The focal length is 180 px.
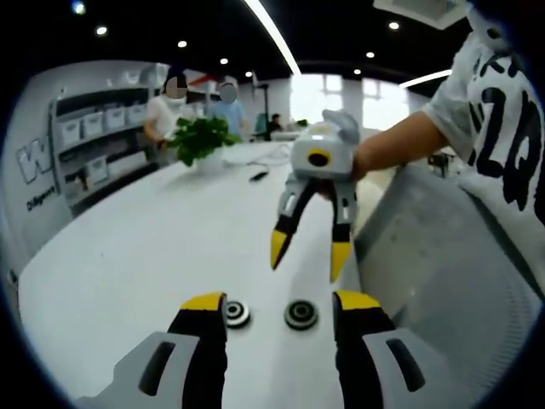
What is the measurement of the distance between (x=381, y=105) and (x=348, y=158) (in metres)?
5.168

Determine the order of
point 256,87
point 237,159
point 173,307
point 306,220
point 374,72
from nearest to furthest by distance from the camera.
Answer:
point 173,307, point 306,220, point 237,159, point 256,87, point 374,72

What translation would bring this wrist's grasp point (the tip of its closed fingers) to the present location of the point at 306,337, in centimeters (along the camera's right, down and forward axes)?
(3.5, 10.3, 6.6)

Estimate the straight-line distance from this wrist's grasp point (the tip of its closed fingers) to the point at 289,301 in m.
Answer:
0.143

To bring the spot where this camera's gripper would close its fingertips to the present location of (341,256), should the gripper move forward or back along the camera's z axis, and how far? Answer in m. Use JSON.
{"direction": "forward", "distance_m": 0.076}

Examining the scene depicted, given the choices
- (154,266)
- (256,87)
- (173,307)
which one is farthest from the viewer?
(256,87)

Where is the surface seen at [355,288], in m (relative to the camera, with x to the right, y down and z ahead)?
(0.125, 0.126, 0.245)

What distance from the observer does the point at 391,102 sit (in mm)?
3502

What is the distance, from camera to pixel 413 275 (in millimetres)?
193

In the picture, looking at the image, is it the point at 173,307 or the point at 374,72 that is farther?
the point at 374,72

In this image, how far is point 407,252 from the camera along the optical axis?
0.223 metres

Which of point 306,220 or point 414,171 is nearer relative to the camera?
point 414,171

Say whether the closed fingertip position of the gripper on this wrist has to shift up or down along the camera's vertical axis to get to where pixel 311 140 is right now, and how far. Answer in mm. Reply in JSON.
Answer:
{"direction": "up", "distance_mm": 131}

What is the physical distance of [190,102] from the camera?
2.729 metres

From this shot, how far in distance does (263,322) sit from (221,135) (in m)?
0.760

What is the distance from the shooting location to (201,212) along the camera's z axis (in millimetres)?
490

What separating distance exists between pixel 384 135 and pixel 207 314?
34.2cm

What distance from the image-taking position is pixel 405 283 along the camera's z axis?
200mm

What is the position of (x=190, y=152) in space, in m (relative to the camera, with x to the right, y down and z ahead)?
(-0.392, -0.258, 0.731)

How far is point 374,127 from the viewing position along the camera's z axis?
3990 millimetres

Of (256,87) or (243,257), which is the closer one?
(243,257)

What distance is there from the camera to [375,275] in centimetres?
26.7

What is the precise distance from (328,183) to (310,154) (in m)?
0.062

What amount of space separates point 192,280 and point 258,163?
0.807m

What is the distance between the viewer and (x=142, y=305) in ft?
0.670

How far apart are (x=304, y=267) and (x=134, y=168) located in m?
2.555

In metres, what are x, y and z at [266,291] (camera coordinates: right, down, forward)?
(-0.015, 0.126, 0.254)
